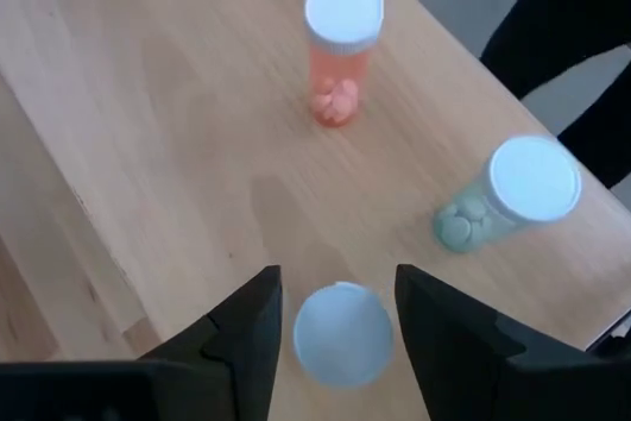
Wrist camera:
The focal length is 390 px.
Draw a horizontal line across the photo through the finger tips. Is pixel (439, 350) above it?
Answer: no
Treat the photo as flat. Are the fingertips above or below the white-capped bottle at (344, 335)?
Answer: above
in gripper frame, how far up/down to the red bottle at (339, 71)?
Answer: 56 mm up
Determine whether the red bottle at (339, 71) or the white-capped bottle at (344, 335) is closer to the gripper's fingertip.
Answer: white-capped bottle
